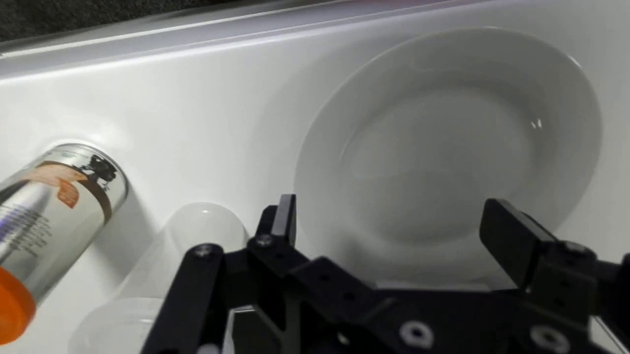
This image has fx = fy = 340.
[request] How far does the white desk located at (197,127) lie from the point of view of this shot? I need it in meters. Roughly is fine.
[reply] 0.27 meters
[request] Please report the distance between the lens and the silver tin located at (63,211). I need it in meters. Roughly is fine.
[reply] 0.23 meters
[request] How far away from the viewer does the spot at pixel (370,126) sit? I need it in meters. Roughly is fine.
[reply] 0.27 meters
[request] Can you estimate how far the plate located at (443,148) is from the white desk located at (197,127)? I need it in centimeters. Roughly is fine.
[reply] 20 centimeters
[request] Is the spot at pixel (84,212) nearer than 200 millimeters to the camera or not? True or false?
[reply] false
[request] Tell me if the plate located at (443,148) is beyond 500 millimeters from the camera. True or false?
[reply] false
